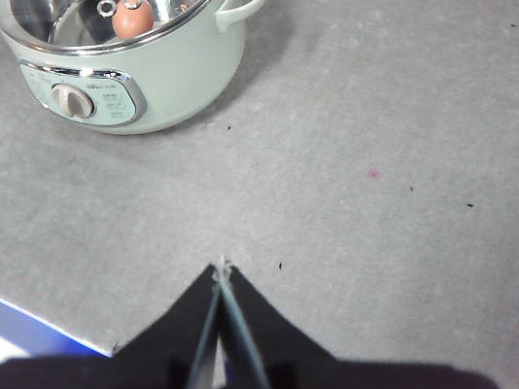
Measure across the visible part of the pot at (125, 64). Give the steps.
Real size ≈ 22.7 cm
Opposite edges: (9, 46), (244, 46)
Apparent size = 244 - 9 = 235 px
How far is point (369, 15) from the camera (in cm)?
52.7
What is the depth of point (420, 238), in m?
0.397
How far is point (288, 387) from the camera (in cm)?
6.3
